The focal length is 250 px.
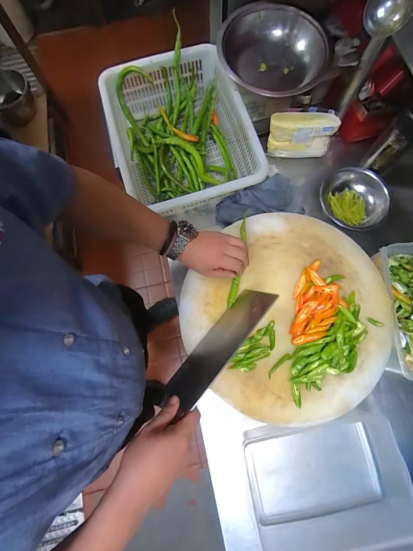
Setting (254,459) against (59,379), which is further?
(254,459)

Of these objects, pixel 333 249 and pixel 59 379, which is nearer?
pixel 59 379

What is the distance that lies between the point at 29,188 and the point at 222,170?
457mm

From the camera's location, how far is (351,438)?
1.666ft

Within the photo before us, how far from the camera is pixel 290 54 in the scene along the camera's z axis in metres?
0.563

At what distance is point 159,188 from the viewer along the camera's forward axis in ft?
2.008

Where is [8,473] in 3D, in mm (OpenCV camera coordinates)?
(-146, 147, 187)

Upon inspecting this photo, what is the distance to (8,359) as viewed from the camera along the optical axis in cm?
20.6

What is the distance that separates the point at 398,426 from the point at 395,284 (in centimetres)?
30.3

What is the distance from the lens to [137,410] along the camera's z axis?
378mm

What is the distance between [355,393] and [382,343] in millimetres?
107

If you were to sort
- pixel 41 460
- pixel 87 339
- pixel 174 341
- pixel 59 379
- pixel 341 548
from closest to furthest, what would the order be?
1. pixel 41 460
2. pixel 59 379
3. pixel 87 339
4. pixel 341 548
5. pixel 174 341

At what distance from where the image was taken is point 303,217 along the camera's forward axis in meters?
0.527

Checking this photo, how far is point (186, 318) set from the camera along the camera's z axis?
0.501 metres

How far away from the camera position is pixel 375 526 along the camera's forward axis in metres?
0.443

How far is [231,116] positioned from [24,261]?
0.579 metres

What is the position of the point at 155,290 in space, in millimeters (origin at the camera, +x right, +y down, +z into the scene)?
(-280, 83, 1391)

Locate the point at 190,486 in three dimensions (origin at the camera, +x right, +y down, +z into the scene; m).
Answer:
(-0.074, 0.967, 1.161)

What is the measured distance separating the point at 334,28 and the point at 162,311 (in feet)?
3.794

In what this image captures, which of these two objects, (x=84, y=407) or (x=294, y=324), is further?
(x=294, y=324)

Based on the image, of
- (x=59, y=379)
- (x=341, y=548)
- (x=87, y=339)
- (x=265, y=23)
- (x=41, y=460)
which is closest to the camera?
(x=41, y=460)

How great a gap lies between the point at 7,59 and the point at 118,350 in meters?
1.897

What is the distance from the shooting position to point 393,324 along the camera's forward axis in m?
0.494
